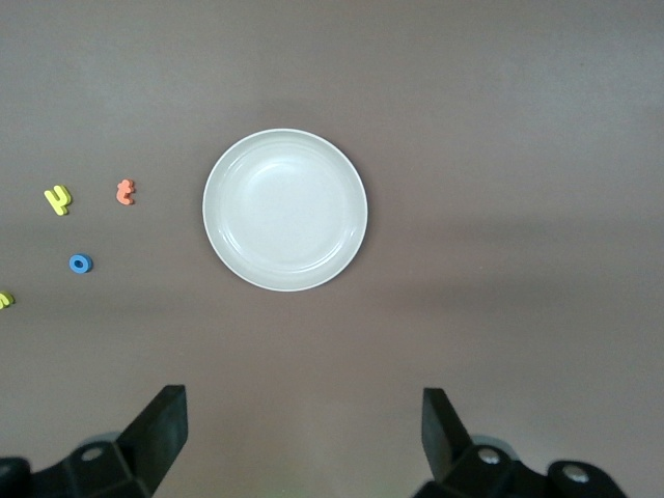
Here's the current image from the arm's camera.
Is the gripper lined up with the beige plate at (285, 208) to within 3.8 cm?
[A] Yes [B] No
[B]
How far forward along the tool axis does the beige plate at (285, 208) sit relative to the gripper's fingertips?
[A] 35.0 cm [B] 6.3 cm [C] 11.1 cm [D] 19.7 cm
[A]
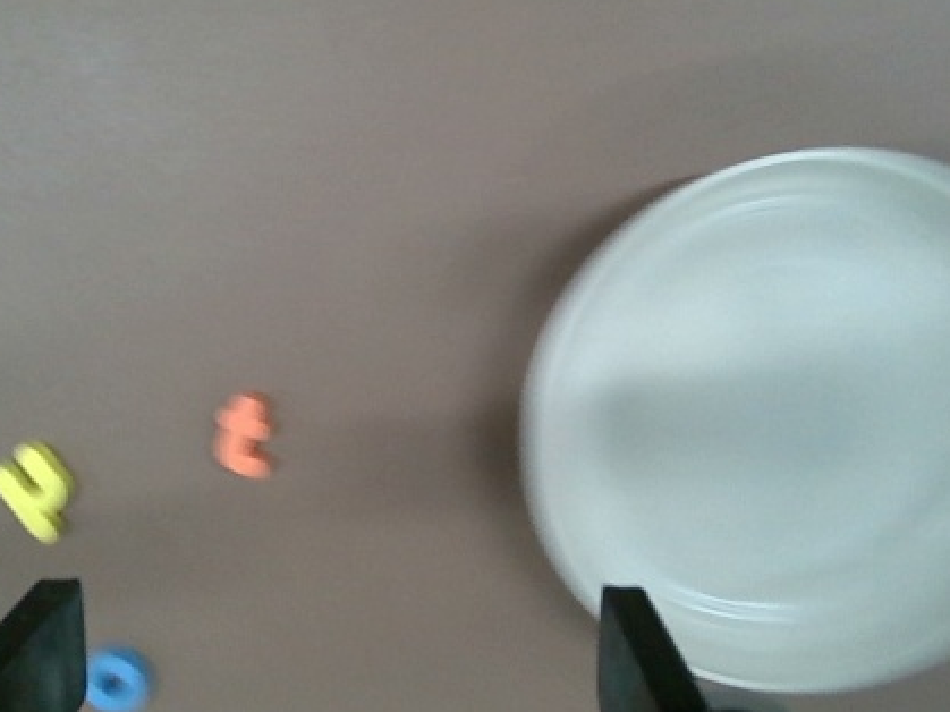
How far forward along the tool axis does the beige plate at (833, 411) sit relative to the gripper's fingertips?
[A] 10.0 cm [B] 25.4 cm [C] 40.4 cm [D] 15.9 cm
[D]
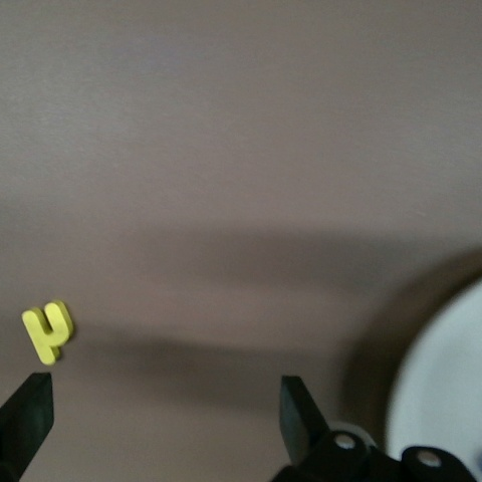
How far forward along the tool axis does the beige plate at (460, 382) sit relative to the gripper's fingertips?
[A] 2.8 cm [B] 1.7 cm [C] 8.0 cm [D] 4.7 cm
[D]
